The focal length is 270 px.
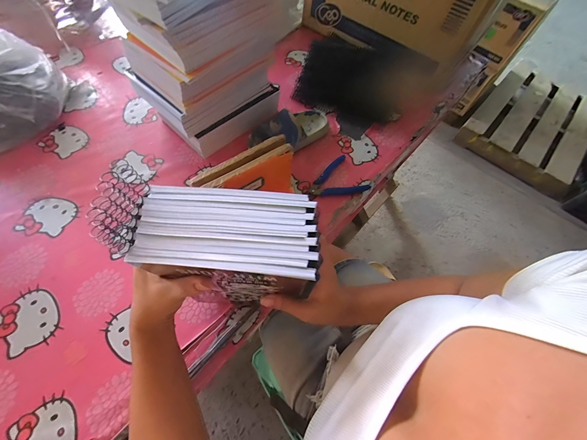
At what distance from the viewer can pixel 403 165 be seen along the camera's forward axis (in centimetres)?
163.7

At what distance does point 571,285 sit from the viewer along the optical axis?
18.2 cm

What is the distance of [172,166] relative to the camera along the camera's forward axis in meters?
0.510

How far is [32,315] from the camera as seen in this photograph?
0.375 metres

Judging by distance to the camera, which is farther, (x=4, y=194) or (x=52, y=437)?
(x=4, y=194)

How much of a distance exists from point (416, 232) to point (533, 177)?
30.08 inches

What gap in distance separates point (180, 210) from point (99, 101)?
1.731 ft

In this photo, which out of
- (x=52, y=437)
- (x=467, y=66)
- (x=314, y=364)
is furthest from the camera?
(x=467, y=66)

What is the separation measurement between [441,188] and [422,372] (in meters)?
1.595

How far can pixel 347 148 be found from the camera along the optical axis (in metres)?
0.554

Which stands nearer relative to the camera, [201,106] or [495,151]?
[201,106]

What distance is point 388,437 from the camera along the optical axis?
0.643 ft

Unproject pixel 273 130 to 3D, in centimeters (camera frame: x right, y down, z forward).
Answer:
(-3.8, -16.7, 50.3)

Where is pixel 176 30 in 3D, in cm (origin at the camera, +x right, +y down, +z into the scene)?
(-14.5, -23.3, 33.3)

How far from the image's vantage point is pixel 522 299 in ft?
0.672

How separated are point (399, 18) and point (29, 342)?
879 mm

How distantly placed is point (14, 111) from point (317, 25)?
69.9 cm

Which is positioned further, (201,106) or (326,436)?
(201,106)

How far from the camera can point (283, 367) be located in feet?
1.700

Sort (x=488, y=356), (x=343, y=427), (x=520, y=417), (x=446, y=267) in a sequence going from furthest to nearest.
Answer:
(x=446, y=267), (x=343, y=427), (x=488, y=356), (x=520, y=417)

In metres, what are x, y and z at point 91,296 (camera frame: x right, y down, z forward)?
(-0.294, 0.112, 0.392)

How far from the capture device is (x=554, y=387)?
0.500 ft

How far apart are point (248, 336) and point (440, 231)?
4.363 feet
